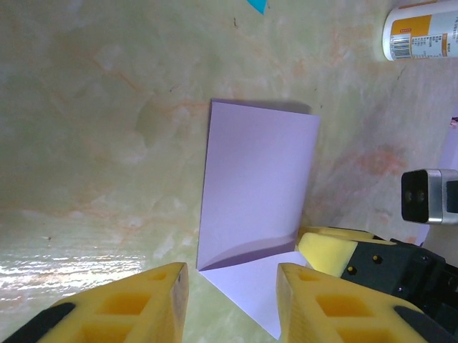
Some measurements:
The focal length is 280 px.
how far ahead along the gripper direction is the paper at [260, 149]
Give it in centimeters.
=> Approx. 10.0 centimeters.
Am I to the right of the paper at [260, 149], meaning I should slide left? Reply YES or NO.
=> NO
